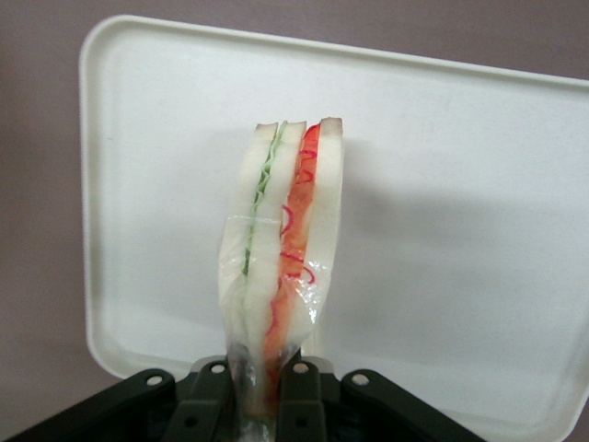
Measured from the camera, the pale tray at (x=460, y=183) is 23.3 centimetres away.
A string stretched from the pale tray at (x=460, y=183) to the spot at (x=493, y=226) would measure 3.8 centimetres.
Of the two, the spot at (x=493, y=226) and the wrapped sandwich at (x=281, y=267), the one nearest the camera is the wrapped sandwich at (x=281, y=267).
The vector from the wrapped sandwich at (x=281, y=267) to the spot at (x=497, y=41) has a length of 19.2 centimetres.
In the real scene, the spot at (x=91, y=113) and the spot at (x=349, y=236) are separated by 19.5 centimetres, point to point.
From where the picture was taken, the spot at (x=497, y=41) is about 21.0 centimetres away.
